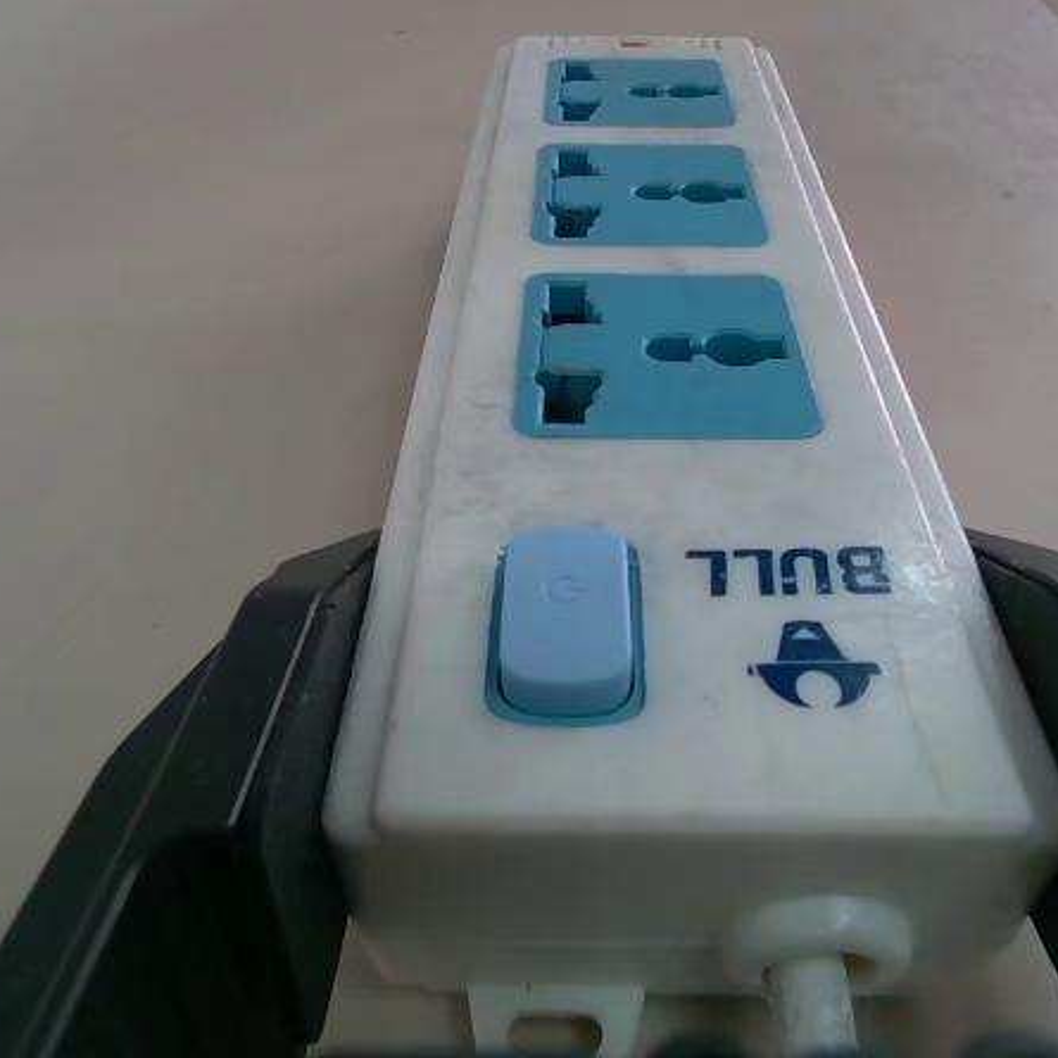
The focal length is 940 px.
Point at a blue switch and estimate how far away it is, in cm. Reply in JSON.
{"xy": [567, 659], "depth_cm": 7.5}
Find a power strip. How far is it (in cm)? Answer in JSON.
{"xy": [690, 726], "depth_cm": 7.4}
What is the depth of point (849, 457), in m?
0.097
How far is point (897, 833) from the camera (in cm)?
6.8
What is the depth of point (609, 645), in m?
0.076
